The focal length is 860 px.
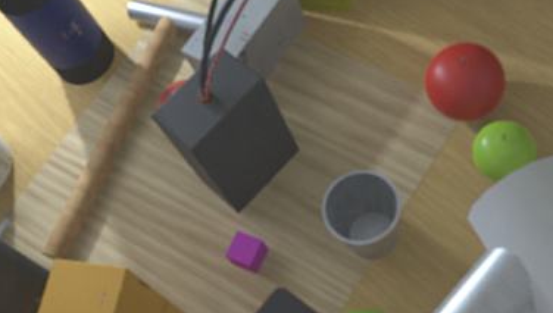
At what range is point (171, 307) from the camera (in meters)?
0.800

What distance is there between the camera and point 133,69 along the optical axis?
1.022 meters

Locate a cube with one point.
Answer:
[247,252]

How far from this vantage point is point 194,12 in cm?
100.6

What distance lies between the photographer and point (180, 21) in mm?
1006

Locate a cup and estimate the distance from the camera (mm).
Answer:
(364, 213), 873 mm

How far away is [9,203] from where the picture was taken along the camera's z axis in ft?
3.232

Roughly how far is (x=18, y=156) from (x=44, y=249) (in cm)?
14.3

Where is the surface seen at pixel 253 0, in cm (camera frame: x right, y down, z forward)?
(-2.5, -16.7, 92.1)

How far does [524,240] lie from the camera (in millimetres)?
456

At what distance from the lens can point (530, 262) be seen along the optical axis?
45.3cm

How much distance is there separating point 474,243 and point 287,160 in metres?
0.212

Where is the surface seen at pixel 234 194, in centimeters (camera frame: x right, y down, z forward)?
(-4.3, 3.9, 87.7)

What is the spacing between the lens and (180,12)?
3.307ft
